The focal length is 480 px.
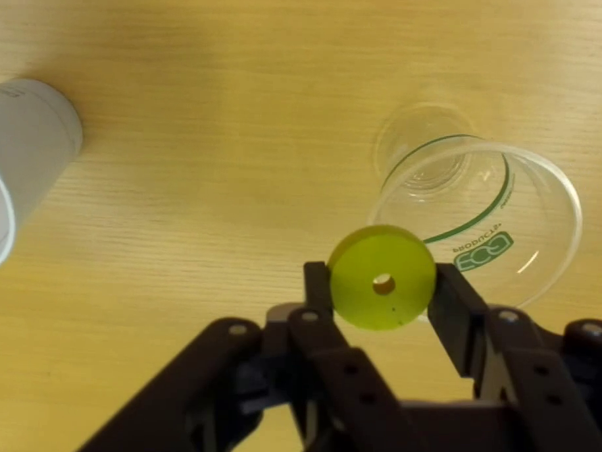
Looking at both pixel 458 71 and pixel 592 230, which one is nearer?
pixel 458 71

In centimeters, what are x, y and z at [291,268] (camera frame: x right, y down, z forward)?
(-0.8, 3.2, 36.3)

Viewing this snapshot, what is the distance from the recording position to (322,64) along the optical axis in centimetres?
28.6

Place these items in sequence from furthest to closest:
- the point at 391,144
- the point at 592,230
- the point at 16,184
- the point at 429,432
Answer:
1. the point at 592,230
2. the point at 391,144
3. the point at 16,184
4. the point at 429,432

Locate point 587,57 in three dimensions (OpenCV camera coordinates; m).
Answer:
(0.164, -0.096, 0.280)

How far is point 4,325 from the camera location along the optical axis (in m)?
0.40

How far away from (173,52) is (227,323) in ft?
0.71

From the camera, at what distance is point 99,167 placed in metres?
0.33

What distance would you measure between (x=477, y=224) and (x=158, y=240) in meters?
0.23

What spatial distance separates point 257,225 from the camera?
344 mm

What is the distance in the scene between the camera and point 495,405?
0.10 meters

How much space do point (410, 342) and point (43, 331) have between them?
1.011ft

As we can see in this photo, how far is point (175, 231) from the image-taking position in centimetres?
35.0

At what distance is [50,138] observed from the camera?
0.27m

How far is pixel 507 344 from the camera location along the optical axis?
11.0cm

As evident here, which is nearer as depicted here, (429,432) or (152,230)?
(429,432)

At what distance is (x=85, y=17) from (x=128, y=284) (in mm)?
194

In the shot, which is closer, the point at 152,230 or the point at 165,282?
the point at 152,230

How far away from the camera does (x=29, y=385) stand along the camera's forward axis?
44.3cm

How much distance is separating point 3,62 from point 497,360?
1.044 ft

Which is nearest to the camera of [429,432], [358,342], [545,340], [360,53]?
[429,432]

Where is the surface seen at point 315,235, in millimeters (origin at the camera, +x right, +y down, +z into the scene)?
(10, 7, 347)

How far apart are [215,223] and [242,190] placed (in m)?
0.03
